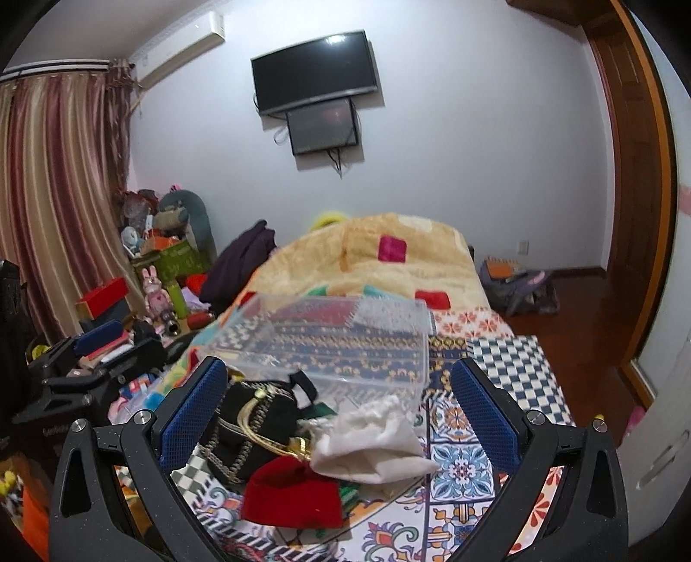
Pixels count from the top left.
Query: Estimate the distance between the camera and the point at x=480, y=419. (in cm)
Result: 7.8 cm
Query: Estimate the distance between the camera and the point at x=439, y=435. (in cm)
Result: 23.5 cm
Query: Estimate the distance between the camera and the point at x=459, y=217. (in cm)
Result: 150.6 cm
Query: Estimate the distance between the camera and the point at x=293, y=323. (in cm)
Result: 46.0 cm
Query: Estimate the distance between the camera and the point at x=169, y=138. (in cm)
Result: 153.8 cm
